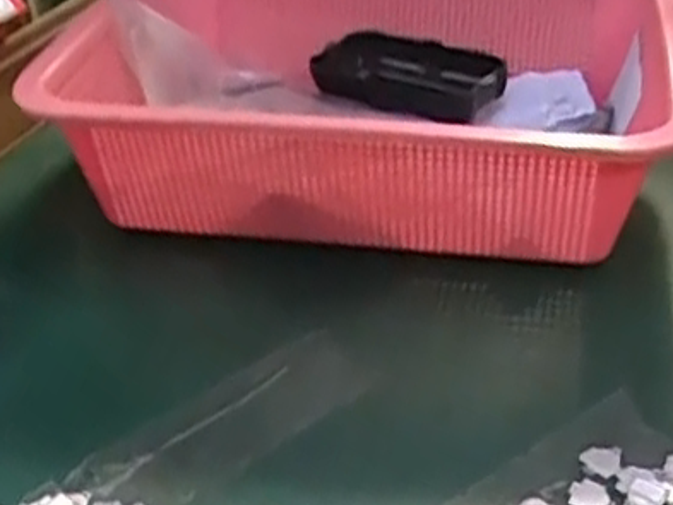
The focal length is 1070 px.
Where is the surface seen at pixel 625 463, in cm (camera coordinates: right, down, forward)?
(10.4, 7.6, 38.2)

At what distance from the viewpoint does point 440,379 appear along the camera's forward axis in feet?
1.39

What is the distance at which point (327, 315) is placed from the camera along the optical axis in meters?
0.46

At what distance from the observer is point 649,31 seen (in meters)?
0.51

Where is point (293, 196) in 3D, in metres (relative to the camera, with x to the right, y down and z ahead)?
(-0.019, -0.025, 0.477)

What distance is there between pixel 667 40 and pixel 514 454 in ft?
0.69

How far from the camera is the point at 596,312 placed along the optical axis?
45.9 centimetres

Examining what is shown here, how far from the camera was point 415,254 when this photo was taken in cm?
49.2

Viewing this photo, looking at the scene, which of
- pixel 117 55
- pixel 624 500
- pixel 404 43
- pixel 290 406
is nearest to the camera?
pixel 624 500

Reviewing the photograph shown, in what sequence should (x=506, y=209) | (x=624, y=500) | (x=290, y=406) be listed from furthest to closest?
(x=506, y=209), (x=290, y=406), (x=624, y=500)

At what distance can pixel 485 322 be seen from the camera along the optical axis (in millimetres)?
455

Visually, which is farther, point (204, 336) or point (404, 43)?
point (404, 43)

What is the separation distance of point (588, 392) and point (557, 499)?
6.1 centimetres

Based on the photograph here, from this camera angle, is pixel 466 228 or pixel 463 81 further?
pixel 463 81

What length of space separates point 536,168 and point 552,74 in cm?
18.1

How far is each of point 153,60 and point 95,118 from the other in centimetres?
9.6

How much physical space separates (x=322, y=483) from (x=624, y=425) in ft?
0.38

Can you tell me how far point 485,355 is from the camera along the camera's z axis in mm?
435

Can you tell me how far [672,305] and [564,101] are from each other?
0.15 m

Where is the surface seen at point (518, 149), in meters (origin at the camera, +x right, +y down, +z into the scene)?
(0.072, -0.041, 0.422)

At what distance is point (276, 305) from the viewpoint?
0.47 m

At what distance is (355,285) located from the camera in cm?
47.6

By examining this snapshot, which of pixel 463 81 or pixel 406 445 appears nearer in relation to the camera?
pixel 406 445
